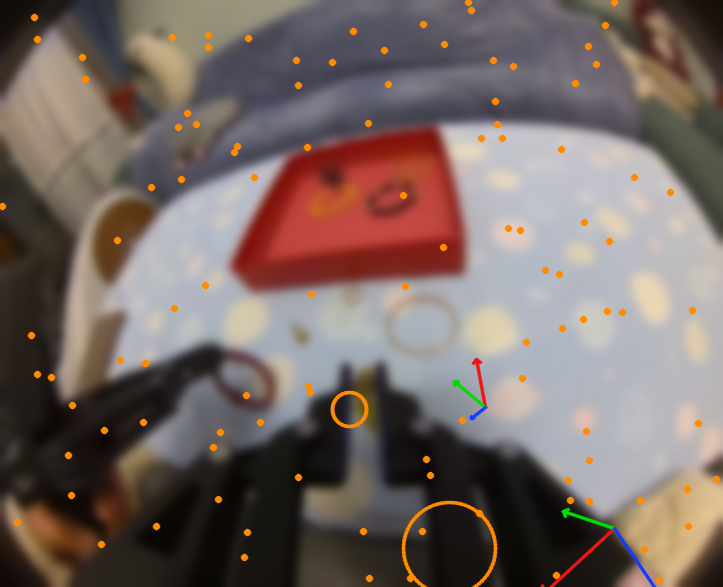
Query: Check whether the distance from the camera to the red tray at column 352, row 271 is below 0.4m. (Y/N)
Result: Y.
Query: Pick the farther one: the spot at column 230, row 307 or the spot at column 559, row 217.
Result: The spot at column 230, row 307.
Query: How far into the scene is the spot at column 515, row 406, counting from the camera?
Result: Roughly 0.176m.
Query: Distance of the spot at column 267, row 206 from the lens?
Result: Roughly 0.348m.
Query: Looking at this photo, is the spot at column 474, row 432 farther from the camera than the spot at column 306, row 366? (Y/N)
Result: N.
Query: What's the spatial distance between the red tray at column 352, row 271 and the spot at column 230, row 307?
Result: Roughly 0.165m.
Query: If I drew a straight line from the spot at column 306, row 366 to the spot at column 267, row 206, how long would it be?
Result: Roughly 0.228m.
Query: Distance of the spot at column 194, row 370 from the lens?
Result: Roughly 0.150m.
